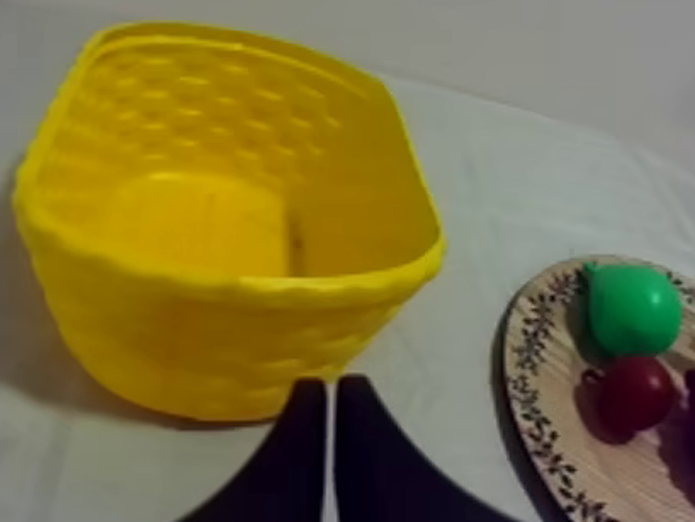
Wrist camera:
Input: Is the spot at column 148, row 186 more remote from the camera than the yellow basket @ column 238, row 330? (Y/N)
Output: Y.
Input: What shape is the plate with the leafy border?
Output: The plate is round.
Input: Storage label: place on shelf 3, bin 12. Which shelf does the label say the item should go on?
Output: Shelf 3
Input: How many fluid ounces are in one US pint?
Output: There are 16 US fluid ounces in one US pint.
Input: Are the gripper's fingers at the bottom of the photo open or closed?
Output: The gripper looks closed, with its two fingers almost touching.
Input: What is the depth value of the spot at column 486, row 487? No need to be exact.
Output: 336 mm.
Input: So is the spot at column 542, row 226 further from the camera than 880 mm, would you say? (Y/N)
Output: N.
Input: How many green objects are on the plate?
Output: Just one
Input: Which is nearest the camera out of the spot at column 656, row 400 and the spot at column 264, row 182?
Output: The spot at column 656, row 400.
